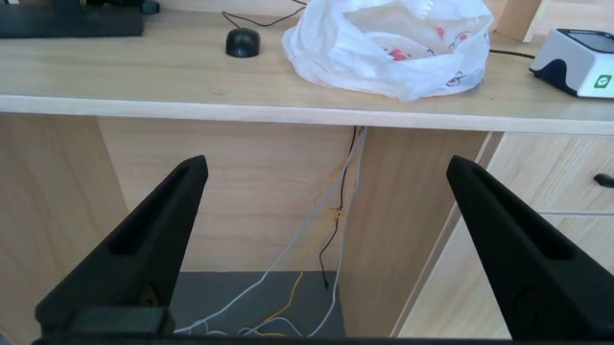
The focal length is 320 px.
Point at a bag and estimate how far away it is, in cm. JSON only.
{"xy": [393, 43], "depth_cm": 56.0}
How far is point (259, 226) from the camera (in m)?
1.15
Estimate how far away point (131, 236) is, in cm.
8.9
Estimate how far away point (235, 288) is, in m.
1.23
